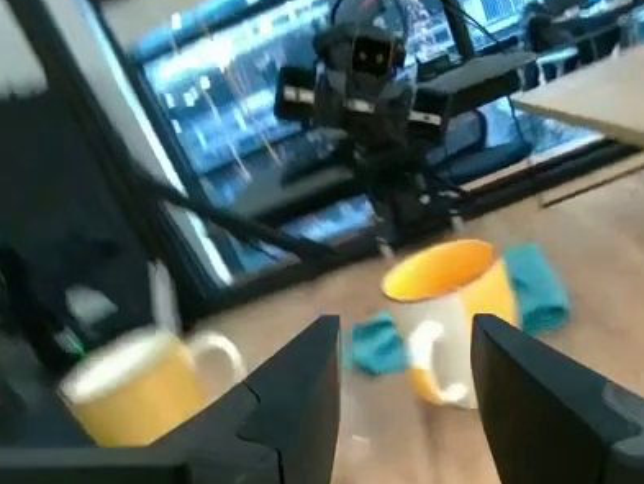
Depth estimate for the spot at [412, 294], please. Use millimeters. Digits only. 389
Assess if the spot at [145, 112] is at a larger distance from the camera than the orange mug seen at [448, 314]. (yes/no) yes
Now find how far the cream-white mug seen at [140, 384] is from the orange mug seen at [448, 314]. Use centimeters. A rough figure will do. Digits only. 23
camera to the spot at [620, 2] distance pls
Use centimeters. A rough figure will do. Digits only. 214
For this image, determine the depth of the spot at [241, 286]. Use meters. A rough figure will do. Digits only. 0.83
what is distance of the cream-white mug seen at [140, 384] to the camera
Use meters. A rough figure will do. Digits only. 0.40
